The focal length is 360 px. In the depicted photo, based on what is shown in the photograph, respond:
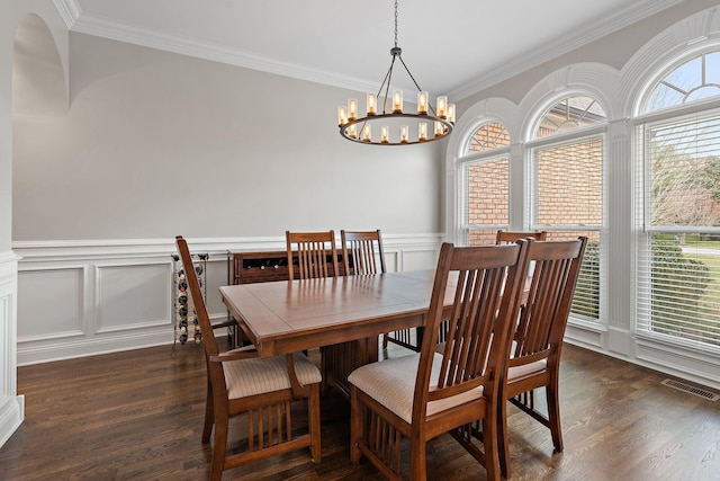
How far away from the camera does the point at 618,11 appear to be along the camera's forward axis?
2910 millimetres

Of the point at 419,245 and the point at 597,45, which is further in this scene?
the point at 419,245

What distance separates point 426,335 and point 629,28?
332 centimetres

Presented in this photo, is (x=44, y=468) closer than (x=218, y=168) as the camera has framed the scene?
Yes

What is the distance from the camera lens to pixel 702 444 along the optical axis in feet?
5.97

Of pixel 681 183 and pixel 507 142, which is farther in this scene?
pixel 507 142

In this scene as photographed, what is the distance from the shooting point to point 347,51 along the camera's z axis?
355cm

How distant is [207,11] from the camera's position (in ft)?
9.52

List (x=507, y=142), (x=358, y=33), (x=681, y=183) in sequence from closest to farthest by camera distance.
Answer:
(x=681, y=183), (x=358, y=33), (x=507, y=142)

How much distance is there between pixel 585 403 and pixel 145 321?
140 inches

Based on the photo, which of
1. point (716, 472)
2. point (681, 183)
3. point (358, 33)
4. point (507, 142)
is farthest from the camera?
point (507, 142)

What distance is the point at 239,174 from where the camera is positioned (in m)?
3.66

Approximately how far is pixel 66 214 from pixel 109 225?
307mm

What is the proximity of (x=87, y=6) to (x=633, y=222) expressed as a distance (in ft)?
15.4

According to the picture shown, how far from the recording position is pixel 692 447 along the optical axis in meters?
1.79

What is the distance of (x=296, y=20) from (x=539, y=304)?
2.91m

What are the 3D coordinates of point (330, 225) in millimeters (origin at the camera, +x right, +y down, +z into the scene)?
(-347, -170, 4156)

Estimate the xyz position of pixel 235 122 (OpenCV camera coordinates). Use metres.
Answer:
(-1.26, -1.20, 3.63)

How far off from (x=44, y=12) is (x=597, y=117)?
4.41 m

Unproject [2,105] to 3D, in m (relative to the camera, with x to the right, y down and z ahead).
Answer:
(-1.88, -0.71, 1.88)

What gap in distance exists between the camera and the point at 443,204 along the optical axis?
4934 mm

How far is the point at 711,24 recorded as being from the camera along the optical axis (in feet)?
8.03

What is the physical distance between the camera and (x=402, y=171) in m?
4.67
